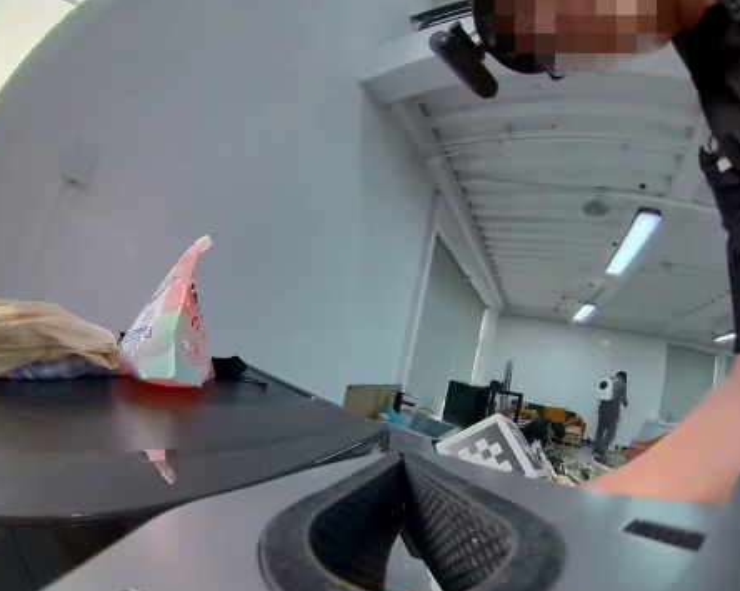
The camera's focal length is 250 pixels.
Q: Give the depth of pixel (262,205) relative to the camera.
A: Approx. 0.94 m
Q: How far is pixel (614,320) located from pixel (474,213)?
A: Approx. 3.49 m
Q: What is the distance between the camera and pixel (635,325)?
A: Approx. 3.02 m
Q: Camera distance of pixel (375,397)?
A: Approx. 1.55 m
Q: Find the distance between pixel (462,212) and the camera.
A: Approx. 2.41 m
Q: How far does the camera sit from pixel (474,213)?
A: Approx. 2.64 m
